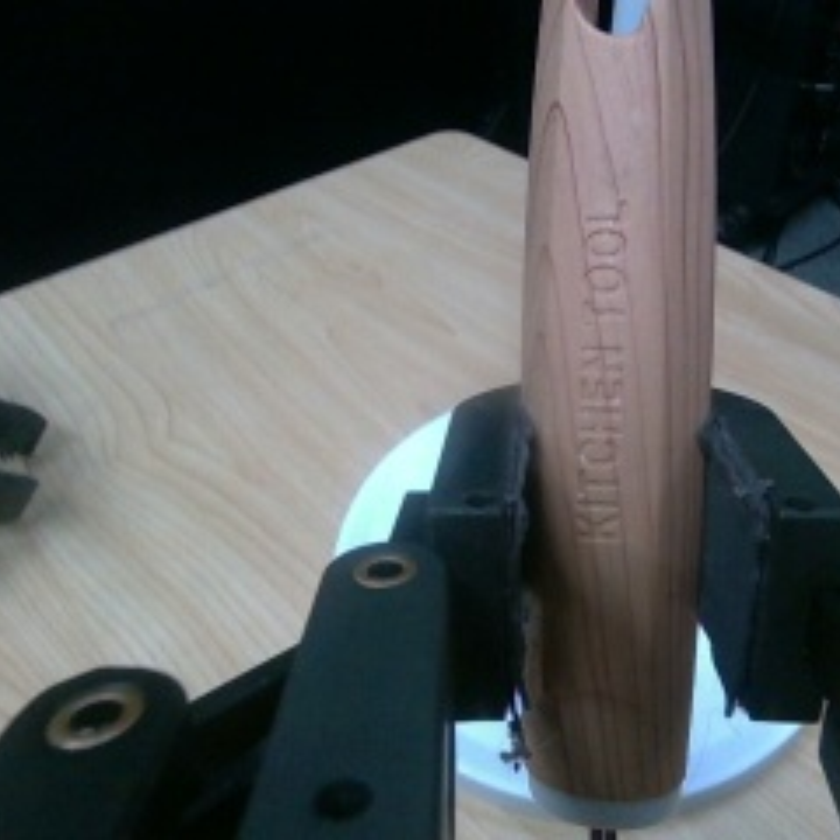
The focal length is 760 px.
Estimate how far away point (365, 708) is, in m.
0.054
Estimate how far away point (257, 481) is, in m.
0.365
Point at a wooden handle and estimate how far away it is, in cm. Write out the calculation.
Pixel: (621, 201)
Endpoints: (526, 402), (708, 402)
Apparent size = 708 - 526 = 182 px
Actual size ~ 2.2 cm
Depth = focal length * actual size / apparent size = 760 * 2.2 / 182 = 9.2 cm
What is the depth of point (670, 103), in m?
0.085
